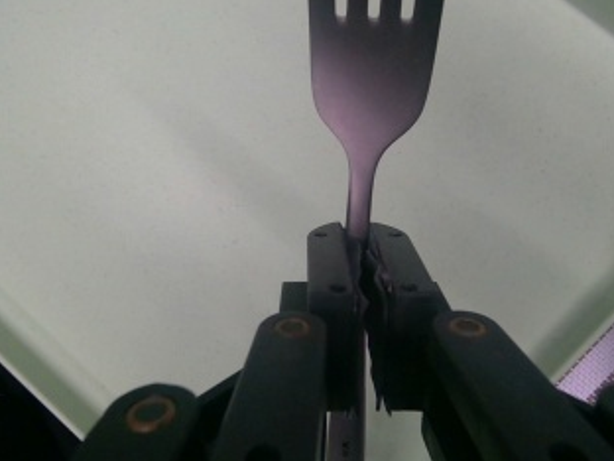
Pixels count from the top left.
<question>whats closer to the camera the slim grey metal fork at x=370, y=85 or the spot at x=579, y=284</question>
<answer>slim grey metal fork at x=370, y=85</answer>
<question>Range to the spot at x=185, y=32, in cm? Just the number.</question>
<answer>18.7</answer>
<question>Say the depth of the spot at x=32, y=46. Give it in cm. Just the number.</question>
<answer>20.1</answer>
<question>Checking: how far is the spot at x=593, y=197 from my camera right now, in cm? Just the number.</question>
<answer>16.0</answer>
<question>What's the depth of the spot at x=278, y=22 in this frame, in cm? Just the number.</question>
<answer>18.0</answer>
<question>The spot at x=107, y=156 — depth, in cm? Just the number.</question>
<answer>19.5</answer>
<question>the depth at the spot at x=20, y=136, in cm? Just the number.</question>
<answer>20.2</answer>
